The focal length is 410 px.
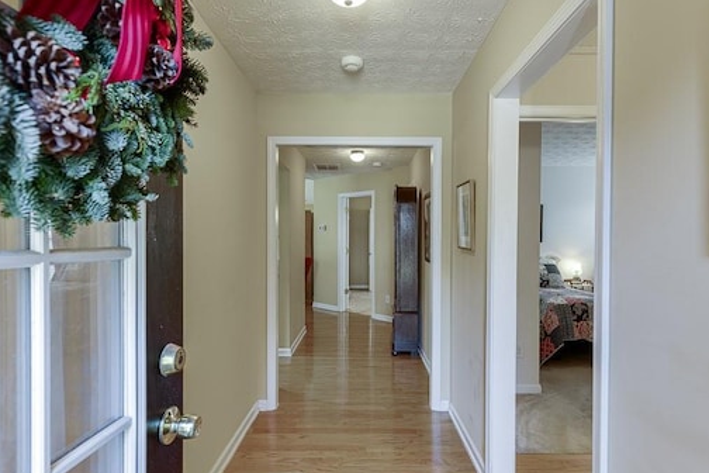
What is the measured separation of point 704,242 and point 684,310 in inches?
6.0

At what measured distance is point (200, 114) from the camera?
1.99 m

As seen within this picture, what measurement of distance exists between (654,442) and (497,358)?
1.18 metres

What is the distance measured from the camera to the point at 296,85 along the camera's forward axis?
2.98 metres

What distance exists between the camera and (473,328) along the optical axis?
2.49 meters

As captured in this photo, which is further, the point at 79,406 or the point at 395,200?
the point at 395,200

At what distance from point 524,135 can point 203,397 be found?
10.0 ft

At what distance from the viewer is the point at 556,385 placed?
3.72 metres

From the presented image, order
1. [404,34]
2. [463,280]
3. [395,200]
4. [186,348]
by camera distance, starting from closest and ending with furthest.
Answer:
[186,348], [404,34], [463,280], [395,200]

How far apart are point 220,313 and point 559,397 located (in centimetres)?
288

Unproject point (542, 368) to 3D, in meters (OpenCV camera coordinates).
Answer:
(1.92, 1.34, 4.17)

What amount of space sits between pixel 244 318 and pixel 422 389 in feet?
5.79

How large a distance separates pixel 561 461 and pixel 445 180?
1992mm

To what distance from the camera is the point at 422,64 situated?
103 inches

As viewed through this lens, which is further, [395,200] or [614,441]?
[395,200]

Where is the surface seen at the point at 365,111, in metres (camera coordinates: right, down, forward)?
(0.08, -0.94, 3.14)

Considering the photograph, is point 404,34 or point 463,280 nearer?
point 404,34

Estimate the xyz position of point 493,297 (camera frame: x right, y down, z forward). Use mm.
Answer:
(710, 314, 2096)

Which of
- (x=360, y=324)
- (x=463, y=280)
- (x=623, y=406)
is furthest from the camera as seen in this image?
(x=360, y=324)

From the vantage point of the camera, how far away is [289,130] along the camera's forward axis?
3149mm

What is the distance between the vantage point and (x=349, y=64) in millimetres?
2539

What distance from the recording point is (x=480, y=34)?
2212 millimetres

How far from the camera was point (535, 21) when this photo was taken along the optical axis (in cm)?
163
